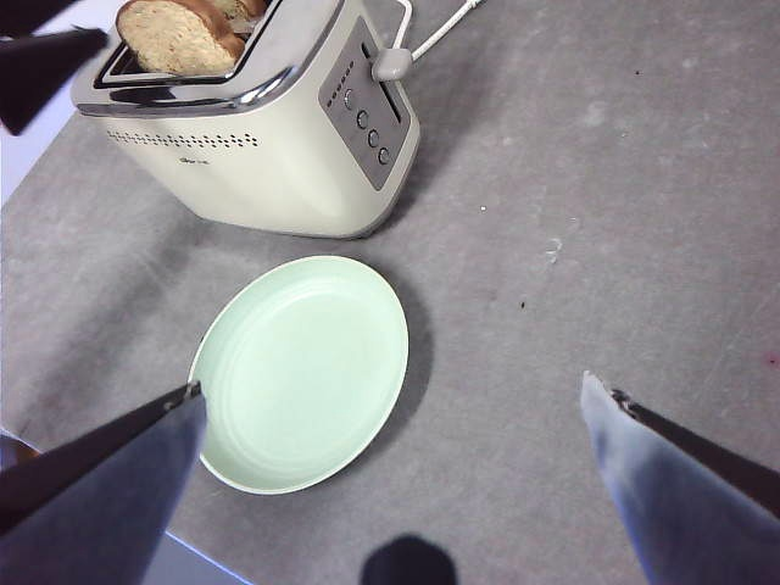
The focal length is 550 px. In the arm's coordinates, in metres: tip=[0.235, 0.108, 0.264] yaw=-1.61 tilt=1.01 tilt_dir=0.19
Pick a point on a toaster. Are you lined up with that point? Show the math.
Toaster: at (256, 134)
Going straight down, the gripper lands at: (535, 559)
Gap right in the image ≈ -0.138 m
Gap up in the image ≈ 0.251 m
Image right, in the arm's axes = (cos(yaw), sin(yaw)) = (cos(-1.61), sin(-1.61)) = (-0.039, -0.999)
Image up, in the arm's axes = (-sin(yaw), cos(yaw)) = (0.999, -0.039)
Move = gap right × image right + gap up × image up = -0.138 × (-0.039, -0.999) + 0.251 × (0.999, -0.039) = (0.256, 0.128) m
Target = tip + move = (0.235, 0.108) + (0.256, 0.128) = (0.491, 0.236) m
Distance to move = √(0.256² + 0.128²) = 0.286 m
Lined up (within 0.02 m)? 0.286 ≥ 0.02, so no
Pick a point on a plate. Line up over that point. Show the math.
Plate: at (301, 372)
Going straight down, the gripper lands at: (535, 559)
Gap right in the image ≈ -0.171 m
Gap up in the image ≈ 0.146 m
Image right, in the arm's axes = (cos(yaw), sin(yaw)) = (cos(-1.61), sin(-1.61)) = (-0.039, -0.999)
Image up, in the arm's axes = (-sin(yaw), cos(yaw)) = (0.999, -0.039)
Move = gap right × image right + gap up × image up = -0.171 × (-0.039, -0.999) + 0.146 × (0.999, -0.039) = (0.153, 0.165) m
Target = tip + move = (0.235, 0.108) + (0.153, 0.165) = (0.388, 0.273) m
Distance to move = √(0.153² + 0.165²) = 0.225 m
Already lined up (within 0.02 m)? 0.225 ≥ 0.02, so no
